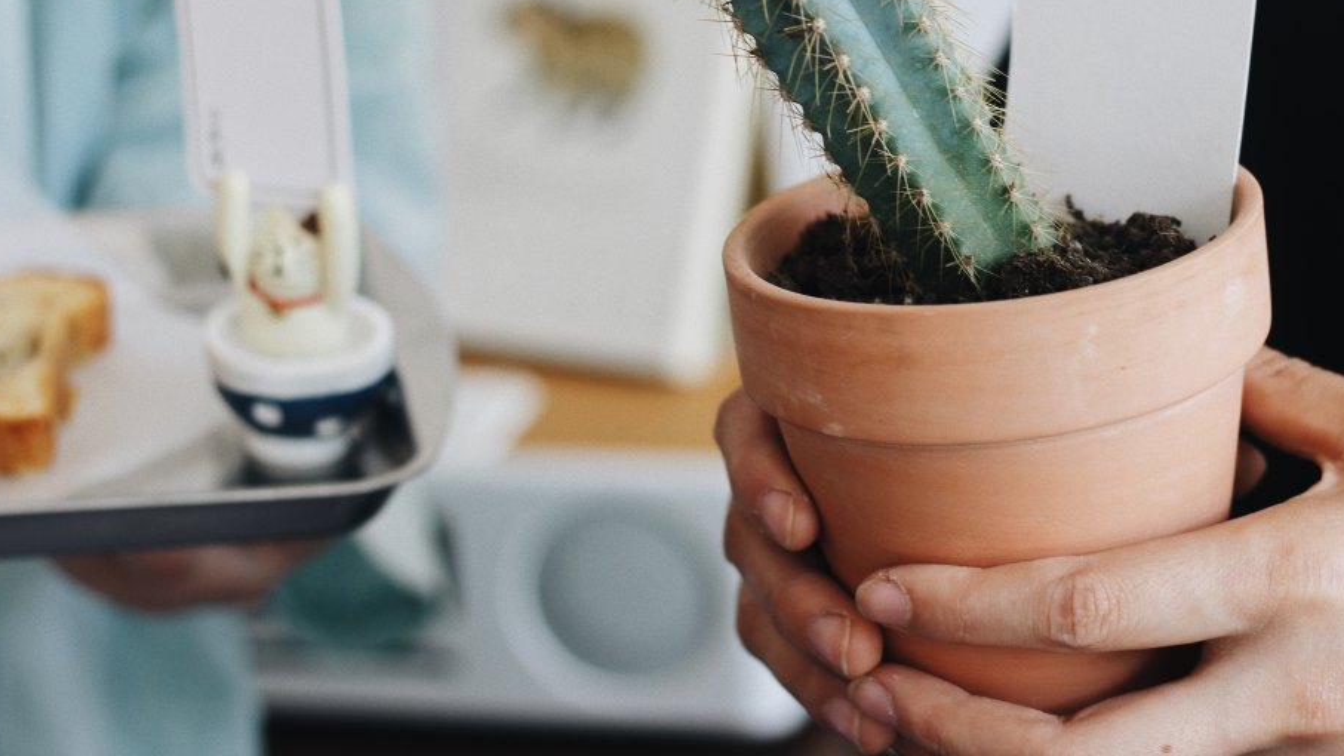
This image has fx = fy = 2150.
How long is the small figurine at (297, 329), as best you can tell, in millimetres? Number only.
65
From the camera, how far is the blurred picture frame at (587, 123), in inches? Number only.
35.6
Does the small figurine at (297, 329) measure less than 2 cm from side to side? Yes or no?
No
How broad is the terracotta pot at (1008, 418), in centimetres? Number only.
8.3
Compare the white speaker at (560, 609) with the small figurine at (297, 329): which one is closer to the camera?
small figurine
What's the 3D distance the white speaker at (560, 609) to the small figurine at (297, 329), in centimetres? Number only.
44.4
